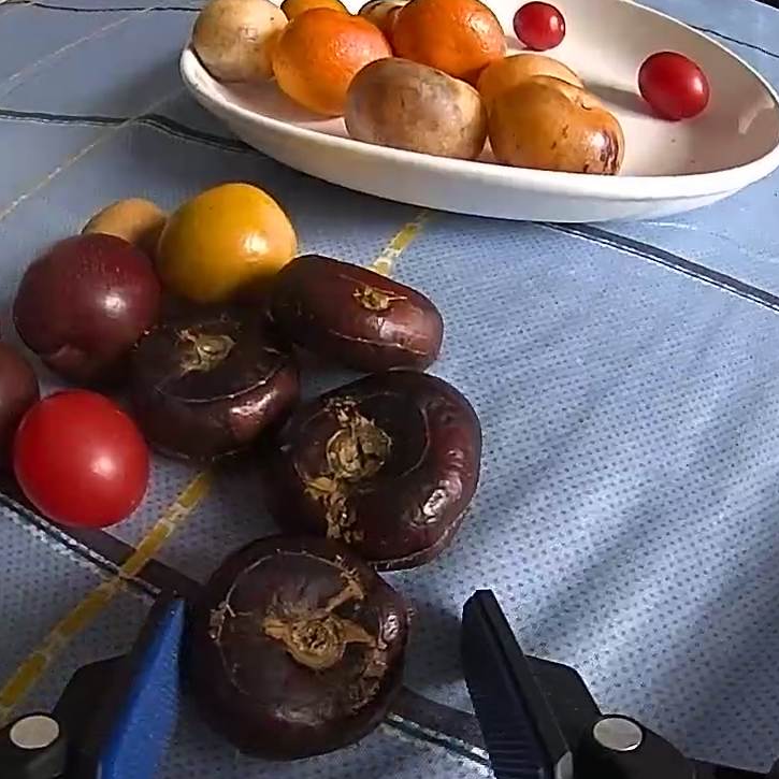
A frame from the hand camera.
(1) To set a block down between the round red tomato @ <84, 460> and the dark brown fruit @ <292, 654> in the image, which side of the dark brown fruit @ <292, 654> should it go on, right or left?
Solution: left
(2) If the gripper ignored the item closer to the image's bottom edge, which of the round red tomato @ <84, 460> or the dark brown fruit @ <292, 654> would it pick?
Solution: the round red tomato
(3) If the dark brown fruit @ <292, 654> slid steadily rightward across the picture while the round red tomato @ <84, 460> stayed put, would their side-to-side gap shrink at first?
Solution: no
